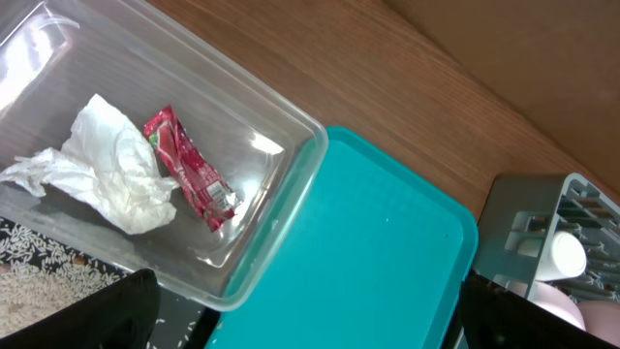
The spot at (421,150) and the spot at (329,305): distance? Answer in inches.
roughly 9.9 inches
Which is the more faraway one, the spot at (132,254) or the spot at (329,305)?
the spot at (329,305)
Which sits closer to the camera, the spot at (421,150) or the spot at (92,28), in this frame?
the spot at (92,28)
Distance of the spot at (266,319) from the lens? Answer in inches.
roughly 14.4 inches
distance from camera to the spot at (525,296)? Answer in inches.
roughly 15.0 inches
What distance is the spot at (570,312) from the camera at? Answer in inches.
roughly 15.3 inches
